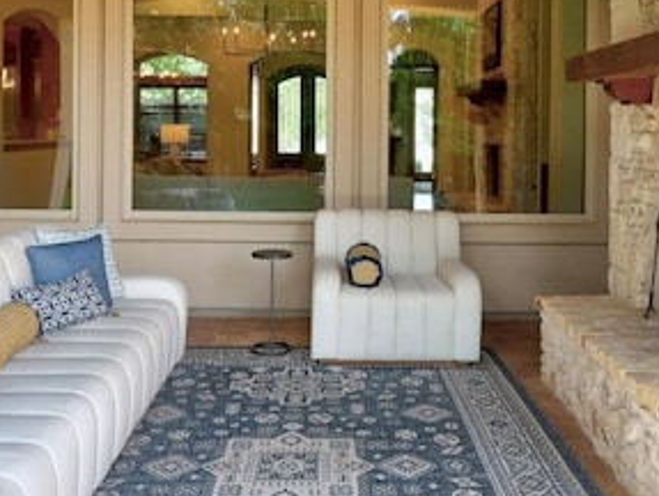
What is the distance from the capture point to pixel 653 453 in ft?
10.1

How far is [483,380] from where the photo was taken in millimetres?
4709

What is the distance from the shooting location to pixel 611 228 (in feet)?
15.7

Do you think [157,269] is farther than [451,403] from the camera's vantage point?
Yes

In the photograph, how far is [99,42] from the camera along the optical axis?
20.1 feet

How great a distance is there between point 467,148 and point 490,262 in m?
0.82

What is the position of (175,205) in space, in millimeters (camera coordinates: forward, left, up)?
(6279, 1104, 307)

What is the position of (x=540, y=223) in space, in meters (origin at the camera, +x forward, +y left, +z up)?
(6.31, -1.46, 0.18)

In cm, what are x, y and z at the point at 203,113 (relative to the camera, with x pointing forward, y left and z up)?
(625, 90, 96)

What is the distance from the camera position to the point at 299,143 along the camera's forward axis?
6253mm

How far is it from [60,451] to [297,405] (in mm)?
1785

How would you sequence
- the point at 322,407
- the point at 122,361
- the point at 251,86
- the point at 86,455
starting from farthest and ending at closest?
the point at 251,86 → the point at 322,407 → the point at 122,361 → the point at 86,455

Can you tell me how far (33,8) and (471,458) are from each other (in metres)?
4.53

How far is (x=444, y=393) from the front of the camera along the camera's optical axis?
4443mm

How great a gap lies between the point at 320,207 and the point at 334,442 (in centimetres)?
280

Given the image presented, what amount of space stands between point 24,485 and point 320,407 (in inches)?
82.1

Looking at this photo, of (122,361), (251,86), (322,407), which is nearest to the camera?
(122,361)

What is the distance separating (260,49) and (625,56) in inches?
125

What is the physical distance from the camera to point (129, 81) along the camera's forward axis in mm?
6164

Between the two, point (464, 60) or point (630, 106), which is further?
point (464, 60)

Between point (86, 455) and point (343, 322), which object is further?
point (343, 322)

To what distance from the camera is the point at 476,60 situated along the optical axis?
20.7ft

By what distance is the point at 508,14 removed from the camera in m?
6.29
